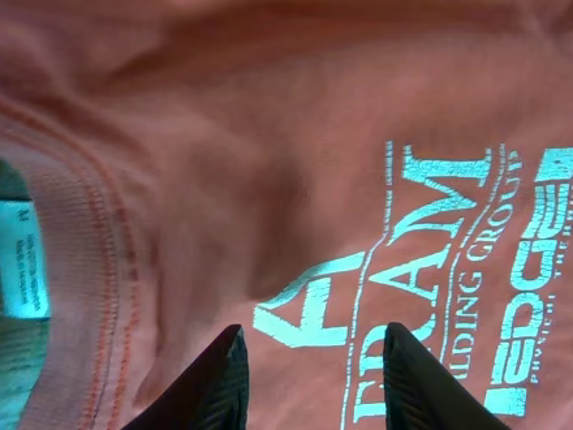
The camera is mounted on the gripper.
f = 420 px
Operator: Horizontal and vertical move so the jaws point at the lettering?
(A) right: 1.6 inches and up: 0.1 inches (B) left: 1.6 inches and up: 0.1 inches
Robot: (A)
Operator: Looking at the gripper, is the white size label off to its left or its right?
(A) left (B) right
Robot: (A)
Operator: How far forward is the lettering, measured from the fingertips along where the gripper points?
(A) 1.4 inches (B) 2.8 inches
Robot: (A)
